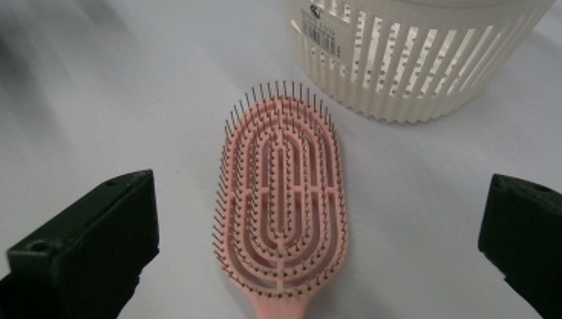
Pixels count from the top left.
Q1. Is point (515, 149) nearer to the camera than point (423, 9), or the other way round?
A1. point (423, 9)

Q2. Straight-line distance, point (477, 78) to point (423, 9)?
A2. approx. 72mm

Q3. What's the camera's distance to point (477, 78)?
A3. approx. 182mm

